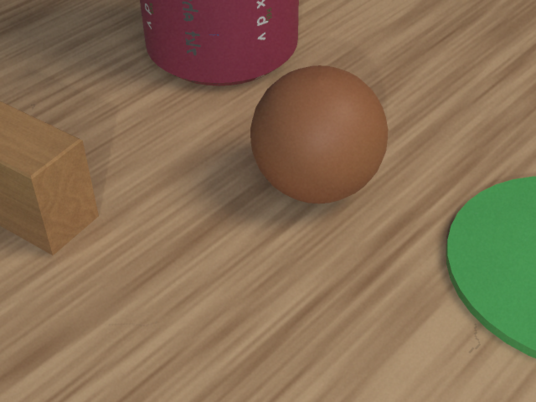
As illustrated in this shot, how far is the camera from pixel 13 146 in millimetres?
298

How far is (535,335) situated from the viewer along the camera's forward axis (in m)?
0.280

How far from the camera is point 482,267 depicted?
0.993 feet

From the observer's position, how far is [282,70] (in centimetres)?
40.3

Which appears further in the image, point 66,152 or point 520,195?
point 520,195

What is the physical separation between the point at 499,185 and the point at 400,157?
4.4 cm

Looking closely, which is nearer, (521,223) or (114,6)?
(521,223)

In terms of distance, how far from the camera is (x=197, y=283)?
0.304 m

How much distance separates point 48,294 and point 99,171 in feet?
0.226

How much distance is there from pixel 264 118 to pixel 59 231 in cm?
8.9

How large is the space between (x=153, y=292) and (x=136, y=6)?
0.681 ft

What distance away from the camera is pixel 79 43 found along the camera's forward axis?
42.3 centimetres

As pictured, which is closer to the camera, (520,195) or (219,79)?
(520,195)

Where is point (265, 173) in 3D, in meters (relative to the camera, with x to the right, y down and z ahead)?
(-0.001, -0.011, 0.316)

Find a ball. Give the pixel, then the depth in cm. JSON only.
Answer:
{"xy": [319, 134], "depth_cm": 29.6}

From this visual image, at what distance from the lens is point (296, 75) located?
30.9 centimetres

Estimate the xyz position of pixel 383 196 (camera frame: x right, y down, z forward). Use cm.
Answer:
(4.8, -0.2, 33.7)

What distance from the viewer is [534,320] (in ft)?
0.934
